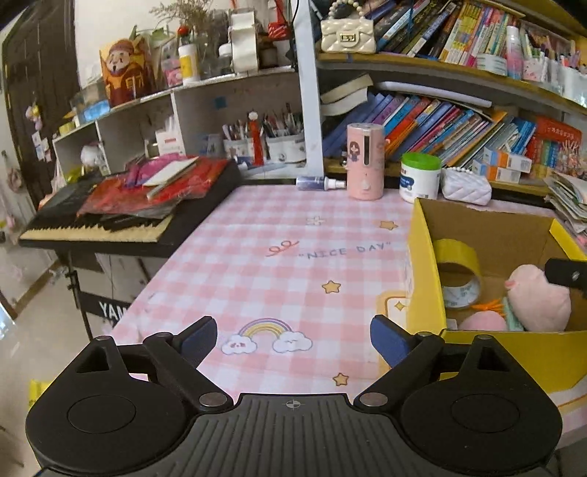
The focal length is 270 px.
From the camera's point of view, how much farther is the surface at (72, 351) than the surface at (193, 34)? 20.5 inches.
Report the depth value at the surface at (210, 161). 27.1 inches.
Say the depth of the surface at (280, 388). 10.1 inches.
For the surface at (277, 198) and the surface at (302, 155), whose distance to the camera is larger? The surface at (302, 155).
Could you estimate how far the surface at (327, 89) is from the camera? 24.4 inches.
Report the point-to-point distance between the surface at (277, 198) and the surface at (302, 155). 10.1 inches.
